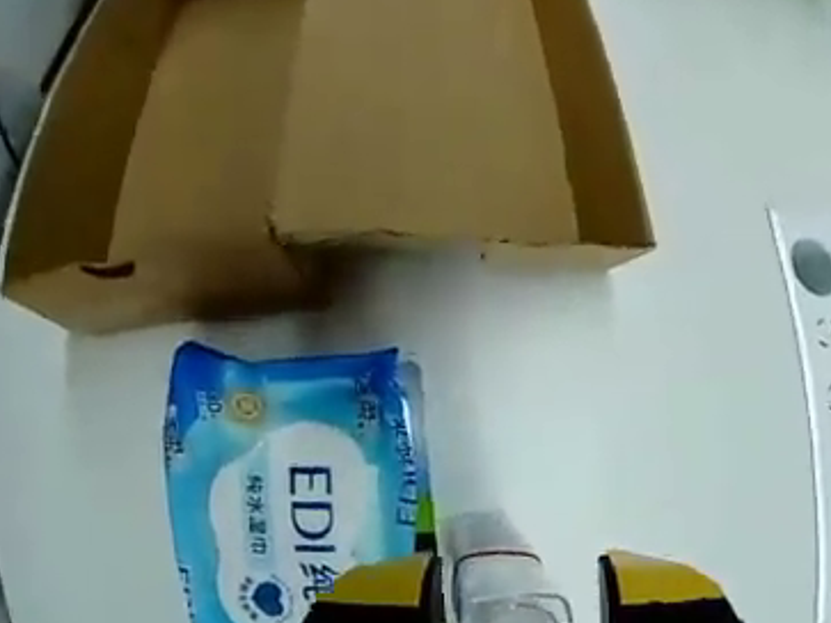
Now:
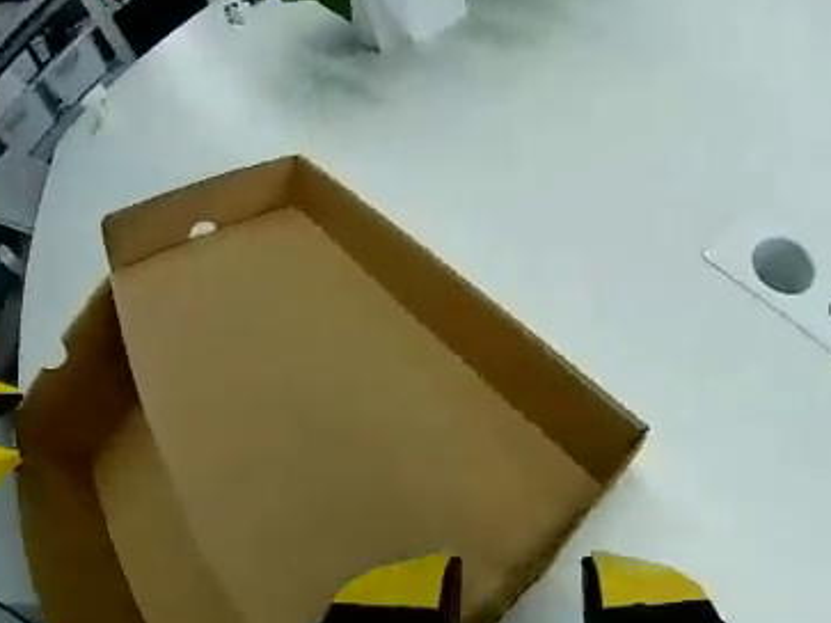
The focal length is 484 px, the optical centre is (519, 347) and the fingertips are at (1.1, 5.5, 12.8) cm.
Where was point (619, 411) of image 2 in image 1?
[648, 218]
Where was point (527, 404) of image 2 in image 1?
[576, 169]
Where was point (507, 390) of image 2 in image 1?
[575, 154]
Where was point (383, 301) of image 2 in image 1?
[536, 41]
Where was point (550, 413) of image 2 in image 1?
[595, 189]
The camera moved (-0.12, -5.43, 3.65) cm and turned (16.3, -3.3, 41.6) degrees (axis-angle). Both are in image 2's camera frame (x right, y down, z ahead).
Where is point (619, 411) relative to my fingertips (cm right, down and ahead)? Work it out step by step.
Match in image 1: (648, 218)
Lens distortion: too large to triangulate
Estimated depth ≈ 18.5 cm
Right of the camera = (x − centre x) × depth ÷ focal length = (619 − 519) × 18.5 ÷ 484 = 3.8 cm
Down from the camera = (y − centre y) × depth ÷ focal length = (411 − 347) × 18.5 ÷ 484 = 2.4 cm
From the fingertips = (right, down, depth) − fingertips = (3.8, 2.4, 18.5) − (1.1, 5.5, 12.8) = (2.7, -3.1, 5.7) cm
Between the fingers? no
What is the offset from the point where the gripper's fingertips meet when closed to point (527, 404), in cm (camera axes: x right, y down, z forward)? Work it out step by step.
Match in image 1: (576, 169)
Lens distortion: too large to triangulate
Estimated depth ≈ 22.1 cm
Right of the camera = (x − centre x) × depth ÷ focal length = (527 − 519) × 22.1 ÷ 484 = 0.4 cm
Down from the camera = (y − centre y) × depth ÷ focal length = (404 − 347) × 22.1 ÷ 484 = 2.6 cm
From the fingertips = (right, down, depth) − fingertips = (0.4, 2.6, 22.1) − (1.1, 5.5, 12.8) = (-0.7, -2.9, 9.3) cm
Between the fingers? no
